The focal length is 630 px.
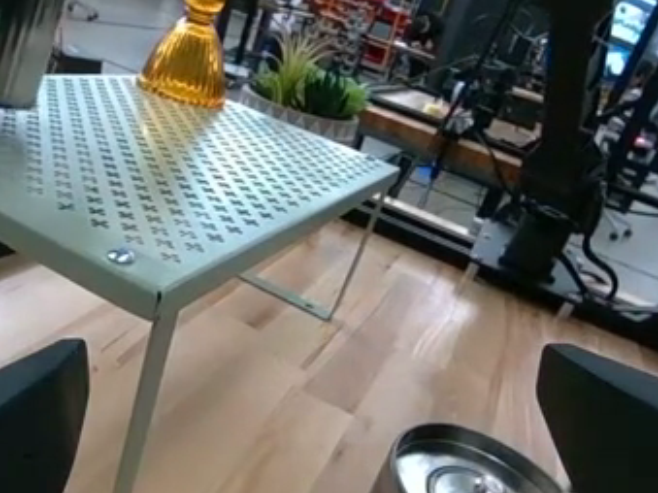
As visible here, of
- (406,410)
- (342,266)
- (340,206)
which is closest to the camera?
(340,206)

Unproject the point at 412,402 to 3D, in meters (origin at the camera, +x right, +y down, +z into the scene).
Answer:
(0.058, 0.110, 0.447)

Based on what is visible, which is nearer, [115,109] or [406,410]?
[115,109]

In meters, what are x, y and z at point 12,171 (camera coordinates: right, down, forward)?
(-0.128, -0.030, 0.243)

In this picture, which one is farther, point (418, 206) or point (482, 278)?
point (418, 206)

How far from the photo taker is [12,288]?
404 mm

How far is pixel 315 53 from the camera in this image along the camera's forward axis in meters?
0.690

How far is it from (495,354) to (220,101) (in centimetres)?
32.1

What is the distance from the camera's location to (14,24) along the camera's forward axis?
249 millimetres

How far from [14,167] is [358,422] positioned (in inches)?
10.25

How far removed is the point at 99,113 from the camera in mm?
364

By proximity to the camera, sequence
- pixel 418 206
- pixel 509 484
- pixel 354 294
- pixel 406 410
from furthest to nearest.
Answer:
pixel 418 206
pixel 354 294
pixel 406 410
pixel 509 484

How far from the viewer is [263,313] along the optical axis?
1.626 ft

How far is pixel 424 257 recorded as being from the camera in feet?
2.482

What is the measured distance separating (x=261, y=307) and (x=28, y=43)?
0.292 metres

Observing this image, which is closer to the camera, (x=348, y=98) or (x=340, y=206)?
(x=340, y=206)

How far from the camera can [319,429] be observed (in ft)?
1.260

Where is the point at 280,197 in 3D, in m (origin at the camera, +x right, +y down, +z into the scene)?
(-0.026, -0.025, 0.325)

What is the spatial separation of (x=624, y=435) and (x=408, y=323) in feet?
1.588

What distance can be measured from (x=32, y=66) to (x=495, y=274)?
58.8 cm

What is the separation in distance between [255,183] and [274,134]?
12.8 centimetres

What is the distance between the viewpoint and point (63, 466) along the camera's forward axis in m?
0.092

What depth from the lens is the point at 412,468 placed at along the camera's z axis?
0.240 metres
